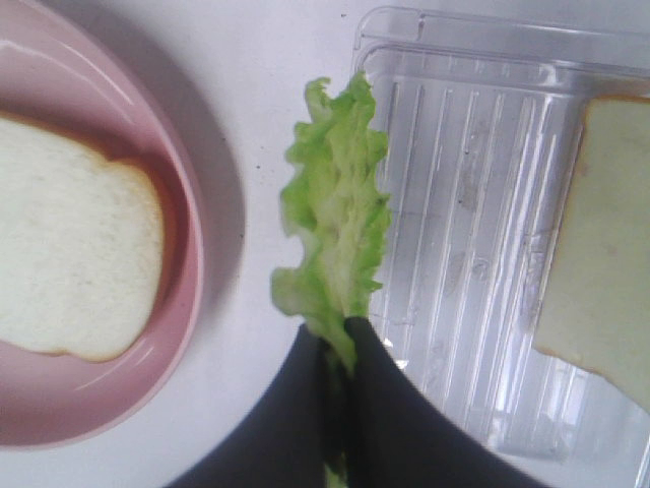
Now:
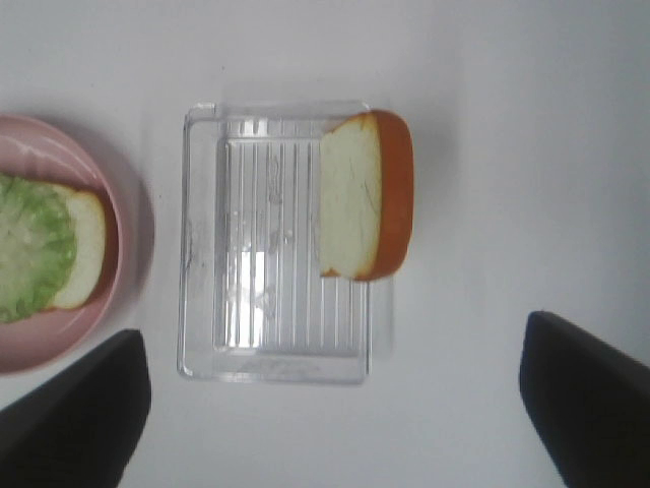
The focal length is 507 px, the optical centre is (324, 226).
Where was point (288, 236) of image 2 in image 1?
[482, 267]
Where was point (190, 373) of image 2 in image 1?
hidden
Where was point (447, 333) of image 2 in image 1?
out of view
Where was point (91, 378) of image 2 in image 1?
on the gripper
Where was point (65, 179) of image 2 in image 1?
[84, 118]
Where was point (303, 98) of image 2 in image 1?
[556, 8]
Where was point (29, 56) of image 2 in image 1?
out of view
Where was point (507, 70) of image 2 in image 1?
out of view
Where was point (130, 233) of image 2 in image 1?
[205, 231]
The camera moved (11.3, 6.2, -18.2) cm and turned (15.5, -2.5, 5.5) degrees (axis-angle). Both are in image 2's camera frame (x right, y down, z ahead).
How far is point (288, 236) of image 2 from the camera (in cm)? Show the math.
Same point in image 1: (482, 267)
Lens distortion: small
Corrected for the turn = (482, 267) rotated by (-15.5, 2.5, -5.5) degrees = (527, 395)
Parallax in x = 527 - 288 = 239 px
Pixels from centre = 527 - 324 = 203 px
Depth = (focal length × move right - pixels from centre × move ahead) / parallax = (507 × 11.3 - 203 × (-18.2)) / 239 = (5729.1 - (-3694.6)) / 239 = 9423.7 / 239 = 39.4 cm
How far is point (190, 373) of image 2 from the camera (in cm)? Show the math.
Same point in image 1: hidden, so can't triangulate
Depth ≈ 40.3 cm
